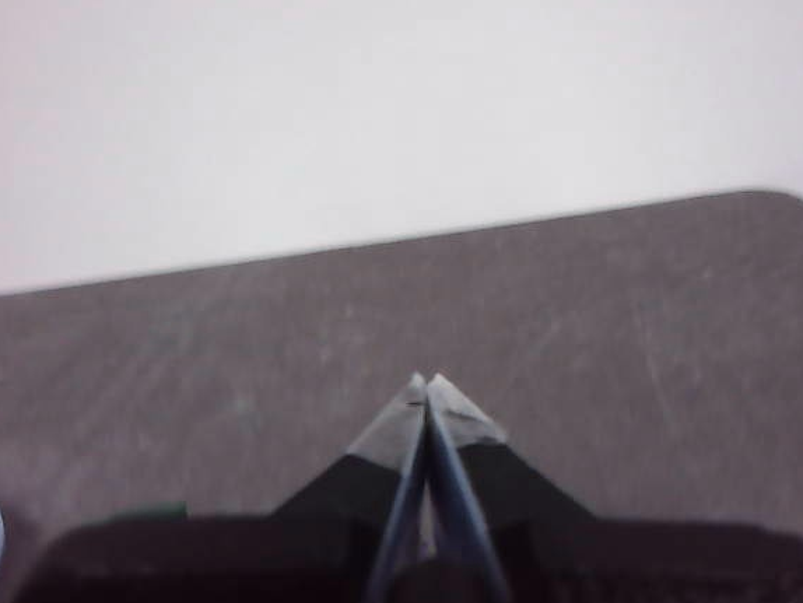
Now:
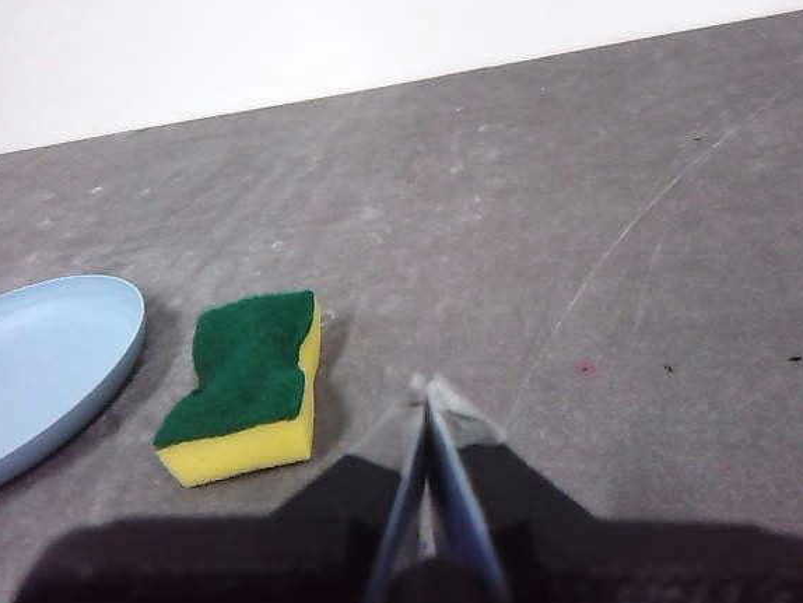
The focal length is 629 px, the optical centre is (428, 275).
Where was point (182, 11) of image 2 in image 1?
[49, 187]
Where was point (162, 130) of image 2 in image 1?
[17, 299]
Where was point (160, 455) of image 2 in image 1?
out of view
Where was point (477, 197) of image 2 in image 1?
[345, 386]
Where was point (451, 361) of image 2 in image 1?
hidden
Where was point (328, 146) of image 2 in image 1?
[198, 323]
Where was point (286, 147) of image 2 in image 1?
[154, 324]
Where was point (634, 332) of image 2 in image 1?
hidden
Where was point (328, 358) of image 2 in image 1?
hidden
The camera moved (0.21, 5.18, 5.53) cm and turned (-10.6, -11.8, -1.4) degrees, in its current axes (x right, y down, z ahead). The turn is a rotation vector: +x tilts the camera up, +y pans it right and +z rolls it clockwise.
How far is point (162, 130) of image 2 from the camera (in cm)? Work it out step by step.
Match in image 1: (17, 299)
Lens distortion: small
With the camera's turn undone = (17, 299) rotated by (10.6, 11.8, 1.4) degrees = (180, 177)
Shift in y = 177 − 130 = 47 px
Pixels from centre = 177 − 275 = -98 px
Depth = (focal length × move down − pixels from centre × move ahead) / shift = (629 × 5.18 − (-98) × 5.53) / 47 = (3258.22 − (-541.94)) / 47 = 3800.16 / 47 = 80.9 cm
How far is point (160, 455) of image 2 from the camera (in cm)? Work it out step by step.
Match in image 1: out of view, so can't triangulate
Depth by eye ≈ 28.1 cm
